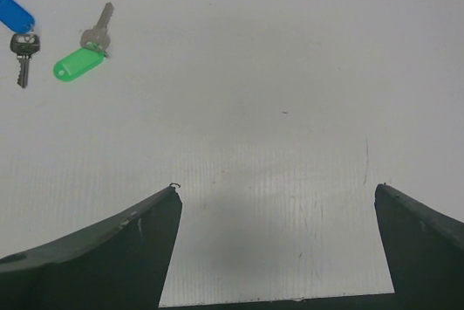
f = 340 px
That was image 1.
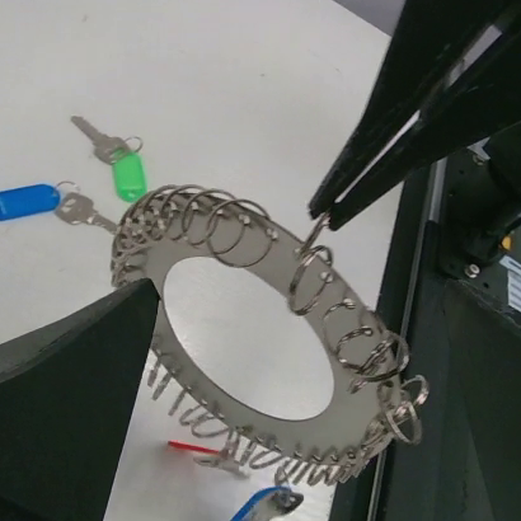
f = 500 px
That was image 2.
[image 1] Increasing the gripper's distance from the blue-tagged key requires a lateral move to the right.
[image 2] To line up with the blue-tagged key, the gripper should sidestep left.
